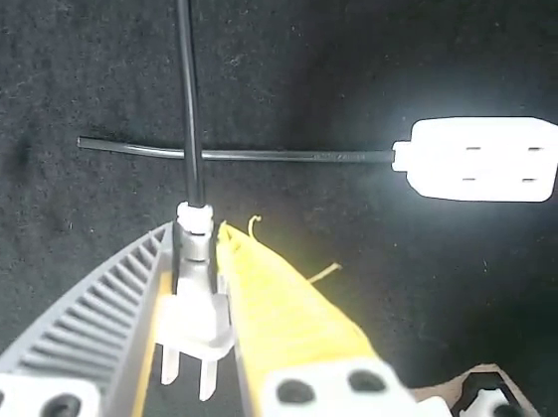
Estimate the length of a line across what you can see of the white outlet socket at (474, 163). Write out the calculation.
Real size ~ 3.4 cm
Opposite edges: (474, 117), (474, 201)
Size in pixels = 201 - 117 = 84 px
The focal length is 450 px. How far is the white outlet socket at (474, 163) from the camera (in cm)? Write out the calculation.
Depth = focal length * real size / size in pixels = 450 * 3.4 / 84 = 18.2 cm
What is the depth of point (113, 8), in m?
0.185
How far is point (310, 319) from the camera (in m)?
0.095
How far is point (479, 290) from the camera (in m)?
0.202
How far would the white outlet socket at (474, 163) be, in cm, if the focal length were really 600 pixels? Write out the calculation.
Depth = focal length * real size / size in pixels = 600 * 3.4 / 84 = 24.3 cm
